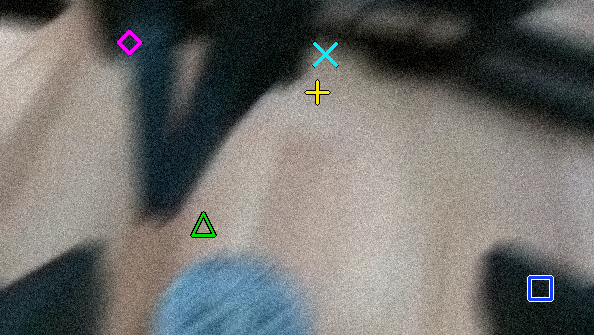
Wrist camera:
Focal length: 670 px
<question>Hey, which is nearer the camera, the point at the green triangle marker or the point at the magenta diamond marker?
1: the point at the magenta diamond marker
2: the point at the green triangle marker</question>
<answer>1</answer>
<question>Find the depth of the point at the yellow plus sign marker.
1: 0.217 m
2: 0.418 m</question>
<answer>2</answer>
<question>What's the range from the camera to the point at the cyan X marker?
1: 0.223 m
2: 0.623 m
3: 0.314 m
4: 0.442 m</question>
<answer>4</answer>
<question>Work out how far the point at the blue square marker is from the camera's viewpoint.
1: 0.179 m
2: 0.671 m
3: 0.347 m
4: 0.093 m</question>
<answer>4</answer>
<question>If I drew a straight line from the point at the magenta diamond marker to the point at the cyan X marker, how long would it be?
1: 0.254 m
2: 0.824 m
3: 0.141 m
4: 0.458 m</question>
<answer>1</answer>
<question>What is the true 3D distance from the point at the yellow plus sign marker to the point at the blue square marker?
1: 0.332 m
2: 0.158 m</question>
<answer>1</answer>
